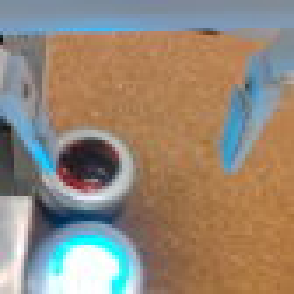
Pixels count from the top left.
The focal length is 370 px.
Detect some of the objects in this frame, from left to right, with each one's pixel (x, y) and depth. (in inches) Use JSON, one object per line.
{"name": "silver jar", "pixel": [92, 257], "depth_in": 8.3}
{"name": "silver jar", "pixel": [106, 201], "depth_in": 9.5}

